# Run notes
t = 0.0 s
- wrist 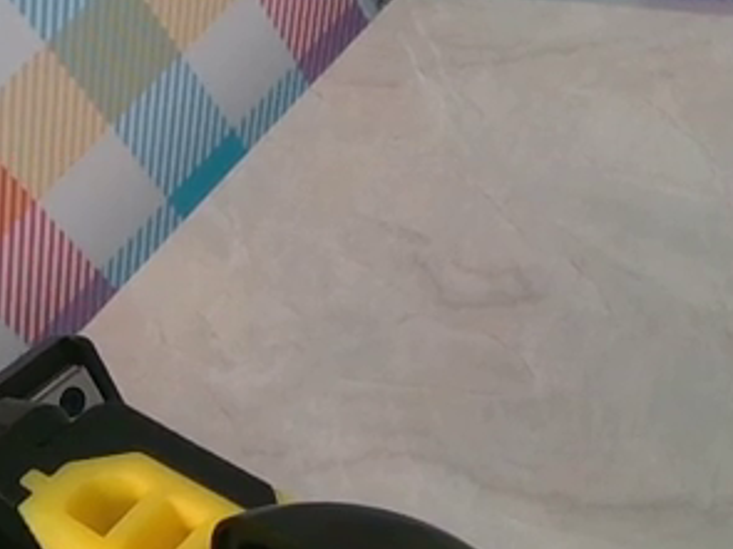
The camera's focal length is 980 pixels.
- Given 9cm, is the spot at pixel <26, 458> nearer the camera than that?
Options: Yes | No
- No
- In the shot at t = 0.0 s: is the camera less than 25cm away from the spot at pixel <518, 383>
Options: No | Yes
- No
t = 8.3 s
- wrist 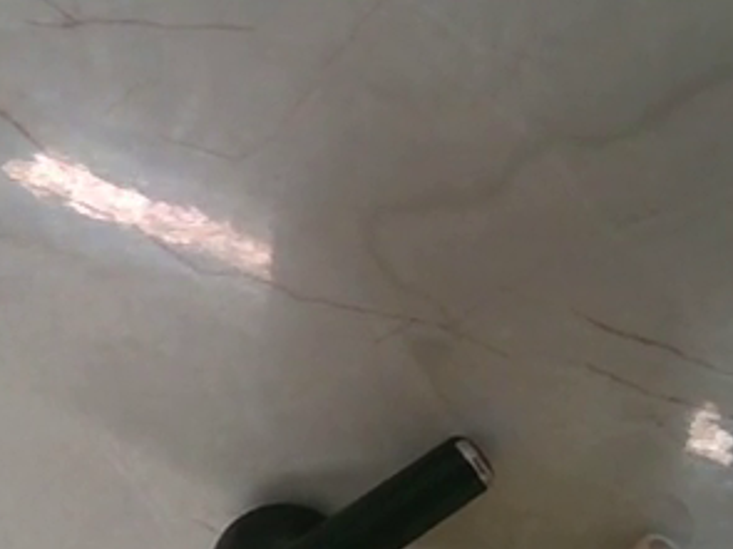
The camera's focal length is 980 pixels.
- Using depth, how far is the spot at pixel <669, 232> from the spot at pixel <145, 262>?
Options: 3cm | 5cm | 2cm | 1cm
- 5cm
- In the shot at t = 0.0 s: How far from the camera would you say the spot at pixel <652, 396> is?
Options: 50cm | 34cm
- 50cm
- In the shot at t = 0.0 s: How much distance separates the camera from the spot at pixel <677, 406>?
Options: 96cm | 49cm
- 49cm
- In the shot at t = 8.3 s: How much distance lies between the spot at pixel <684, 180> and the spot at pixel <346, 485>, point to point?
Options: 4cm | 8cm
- 4cm
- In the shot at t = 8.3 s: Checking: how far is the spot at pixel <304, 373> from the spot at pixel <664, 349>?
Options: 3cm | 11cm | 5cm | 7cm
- 3cm
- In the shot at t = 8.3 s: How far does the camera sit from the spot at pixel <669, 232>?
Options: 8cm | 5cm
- 8cm
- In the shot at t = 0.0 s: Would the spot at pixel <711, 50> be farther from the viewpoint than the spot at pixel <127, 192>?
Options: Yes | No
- No
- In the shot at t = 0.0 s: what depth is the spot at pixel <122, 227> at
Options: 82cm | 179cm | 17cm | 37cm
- 82cm
